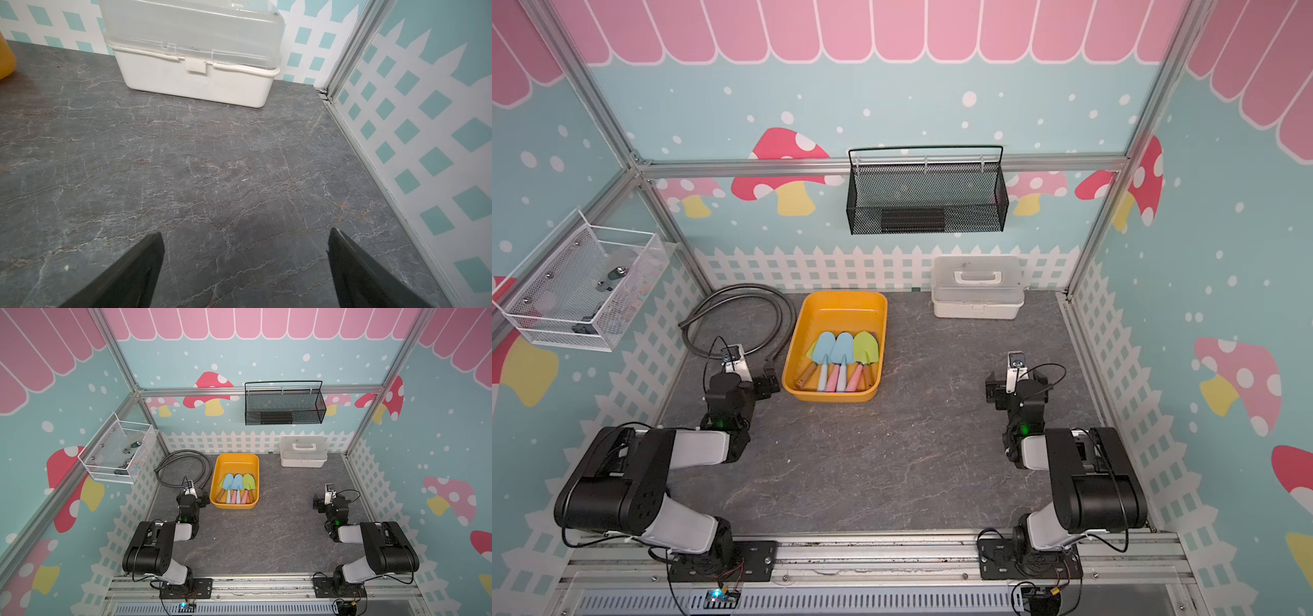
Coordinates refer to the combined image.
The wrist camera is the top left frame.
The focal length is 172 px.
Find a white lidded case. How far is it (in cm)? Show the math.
Pixel: (191, 53)
Edges: (114, 54), (280, 54)
Size in the image = 280 - 114 = 166 px
Physical size: about 24.9 cm
Depth = focal length * physical size / size in the image = 172 * 24.9 / 166 = 25.8 cm
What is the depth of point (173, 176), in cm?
21.2
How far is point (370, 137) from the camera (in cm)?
36.7
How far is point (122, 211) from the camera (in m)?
0.175
